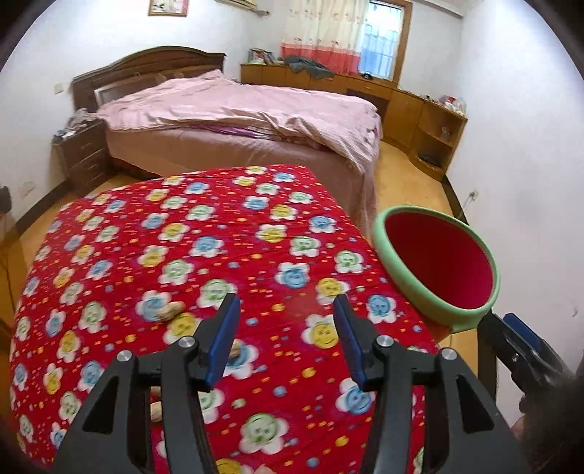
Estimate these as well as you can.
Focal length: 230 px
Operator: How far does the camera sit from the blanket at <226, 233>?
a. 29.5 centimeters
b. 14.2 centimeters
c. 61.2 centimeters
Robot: a. 29.5 centimeters
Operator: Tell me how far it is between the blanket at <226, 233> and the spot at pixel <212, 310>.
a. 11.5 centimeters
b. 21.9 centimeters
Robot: a. 11.5 centimeters
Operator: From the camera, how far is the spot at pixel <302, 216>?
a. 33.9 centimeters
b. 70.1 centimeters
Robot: a. 33.9 centimeters
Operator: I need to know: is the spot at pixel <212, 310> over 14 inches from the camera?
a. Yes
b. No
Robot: b. No
